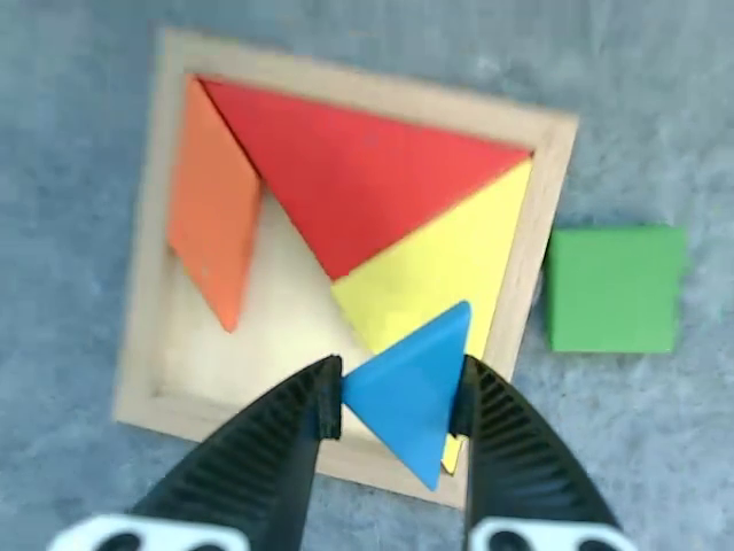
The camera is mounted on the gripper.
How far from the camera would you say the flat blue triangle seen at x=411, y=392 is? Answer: About 0.113 metres
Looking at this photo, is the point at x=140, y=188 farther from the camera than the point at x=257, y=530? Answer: Yep
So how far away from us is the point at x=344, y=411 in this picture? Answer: About 0.170 metres
